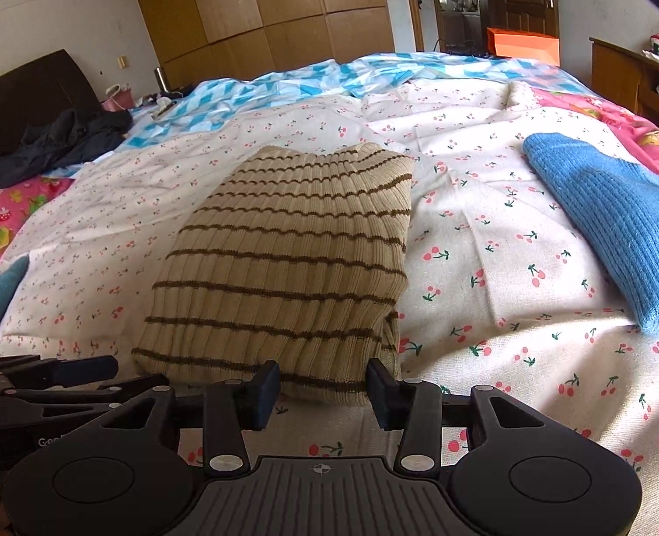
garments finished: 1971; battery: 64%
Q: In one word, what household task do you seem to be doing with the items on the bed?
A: Folding
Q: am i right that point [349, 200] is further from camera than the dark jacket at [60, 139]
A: no
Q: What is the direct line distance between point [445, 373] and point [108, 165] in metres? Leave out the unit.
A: 0.898
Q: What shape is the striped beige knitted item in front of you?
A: It is roughly rectangular, with a slightly narrower far end.
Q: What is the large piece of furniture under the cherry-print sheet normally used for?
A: Sleeping on
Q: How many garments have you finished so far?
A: 1971 garments
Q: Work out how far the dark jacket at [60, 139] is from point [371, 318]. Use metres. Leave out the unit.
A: 1.164
